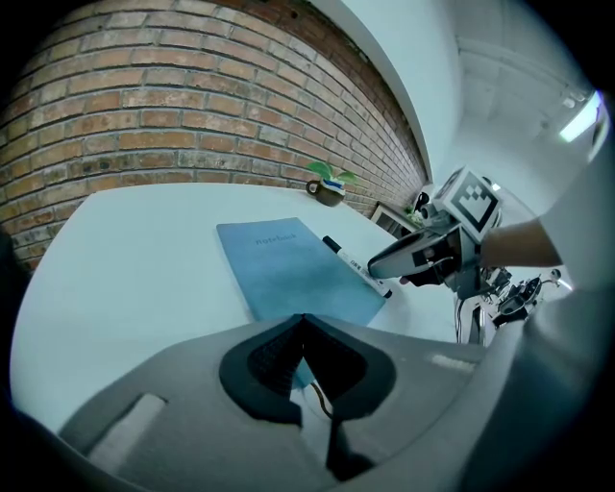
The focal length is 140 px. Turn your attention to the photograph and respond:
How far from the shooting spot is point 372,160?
86.3cm

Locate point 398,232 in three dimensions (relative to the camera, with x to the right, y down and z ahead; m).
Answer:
(1.864, -0.221, 2.555)

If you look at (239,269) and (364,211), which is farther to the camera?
(364,211)

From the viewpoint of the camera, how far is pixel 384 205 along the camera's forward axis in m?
1.253

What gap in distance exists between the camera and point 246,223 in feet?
0.739

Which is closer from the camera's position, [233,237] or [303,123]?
[233,237]

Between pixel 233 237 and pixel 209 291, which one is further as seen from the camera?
pixel 233 237

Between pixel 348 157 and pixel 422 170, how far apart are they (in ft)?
5.966

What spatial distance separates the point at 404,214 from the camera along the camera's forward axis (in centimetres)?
121.4

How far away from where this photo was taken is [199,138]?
0.318m

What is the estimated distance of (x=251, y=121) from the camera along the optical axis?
14.70 inches

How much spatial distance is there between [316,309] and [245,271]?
0.286 feet

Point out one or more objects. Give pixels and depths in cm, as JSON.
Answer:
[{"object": "black cap", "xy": [331, 243], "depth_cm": 25.2}, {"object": "blue notebook", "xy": [297, 270], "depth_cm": 18.0}]

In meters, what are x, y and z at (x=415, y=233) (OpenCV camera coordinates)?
(0.173, -0.014, 0.191)

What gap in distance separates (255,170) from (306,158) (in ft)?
0.772

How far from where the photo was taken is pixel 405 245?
19.0 cm

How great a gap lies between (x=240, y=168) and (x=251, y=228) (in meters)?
0.365

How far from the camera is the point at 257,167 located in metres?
0.490
